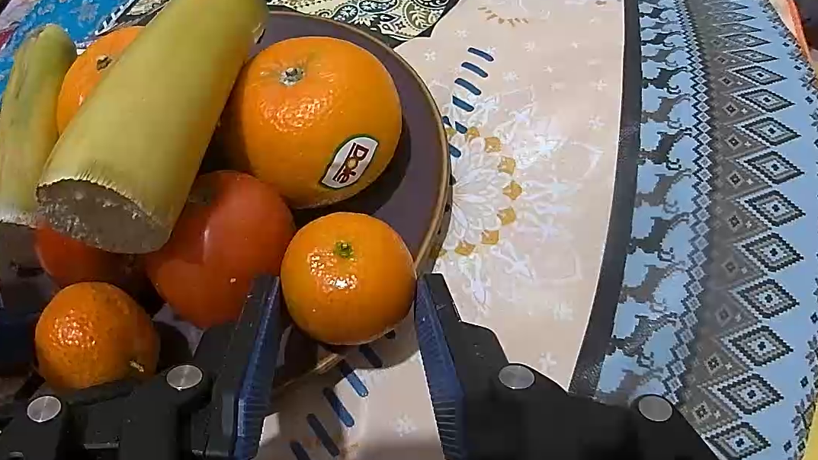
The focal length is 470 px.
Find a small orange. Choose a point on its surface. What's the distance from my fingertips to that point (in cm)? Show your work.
Where the fingertips would meet: pixel (347, 304), depth ~ 12.9 cm
Small orange: pixel (347, 269), depth ~ 10.8 cm
Forward = object depth - fingertip depth = 10.8 - 12.9 = -2.1 cm
Right of the fingertips ~ 0.0 cm
Down from the fingertips ~ -1.4 cm
Total distance = sqrt(forward**2 + right**2 + down**2) = sqrt((-2.1)**2 + 0.0**2 + (-1.4)**2) = 2.5 cm
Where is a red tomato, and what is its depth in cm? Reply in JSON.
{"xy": [232, 232], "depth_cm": 12.3}
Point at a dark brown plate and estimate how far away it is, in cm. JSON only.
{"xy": [410, 194], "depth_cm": 15.9}
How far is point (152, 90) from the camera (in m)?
0.112
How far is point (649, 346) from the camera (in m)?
0.107
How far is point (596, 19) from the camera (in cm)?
18.9
